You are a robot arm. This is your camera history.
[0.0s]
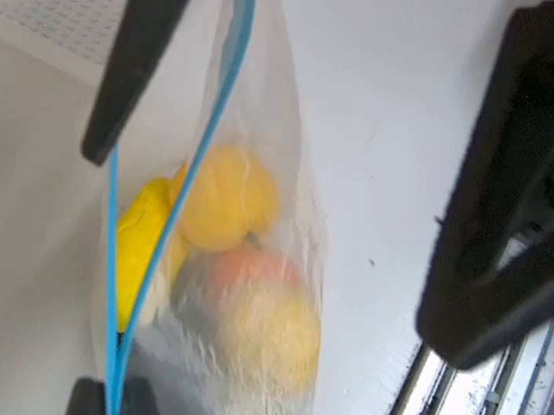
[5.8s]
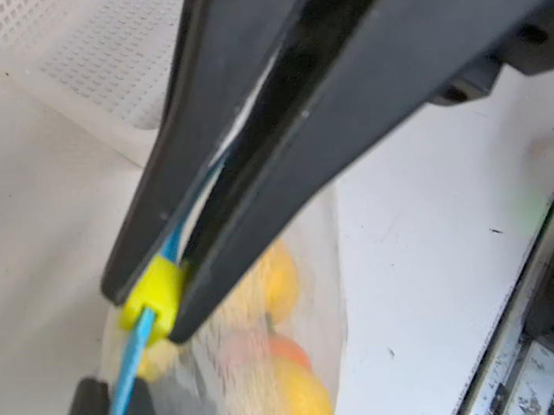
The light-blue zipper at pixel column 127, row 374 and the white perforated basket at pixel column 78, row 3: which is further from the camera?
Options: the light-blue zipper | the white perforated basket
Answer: the white perforated basket
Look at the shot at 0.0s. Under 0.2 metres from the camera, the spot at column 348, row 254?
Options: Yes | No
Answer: No
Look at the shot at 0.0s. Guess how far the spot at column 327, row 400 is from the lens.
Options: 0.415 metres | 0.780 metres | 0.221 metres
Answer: 0.415 metres
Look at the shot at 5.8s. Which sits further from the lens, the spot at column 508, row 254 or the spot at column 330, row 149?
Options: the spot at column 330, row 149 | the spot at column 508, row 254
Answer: the spot at column 508, row 254
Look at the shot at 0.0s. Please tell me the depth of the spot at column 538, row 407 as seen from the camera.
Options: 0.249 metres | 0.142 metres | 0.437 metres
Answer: 0.437 metres
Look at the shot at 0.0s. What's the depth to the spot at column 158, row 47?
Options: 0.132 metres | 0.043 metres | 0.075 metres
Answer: 0.075 metres
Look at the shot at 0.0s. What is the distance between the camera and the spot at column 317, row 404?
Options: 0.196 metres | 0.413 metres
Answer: 0.413 metres
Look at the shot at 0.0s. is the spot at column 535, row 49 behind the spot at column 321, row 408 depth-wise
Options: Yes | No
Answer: No
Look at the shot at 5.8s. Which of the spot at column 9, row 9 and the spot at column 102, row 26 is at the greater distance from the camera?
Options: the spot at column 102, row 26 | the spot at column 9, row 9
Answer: the spot at column 102, row 26
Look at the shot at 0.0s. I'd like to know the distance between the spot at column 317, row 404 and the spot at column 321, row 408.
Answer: 0.004 metres
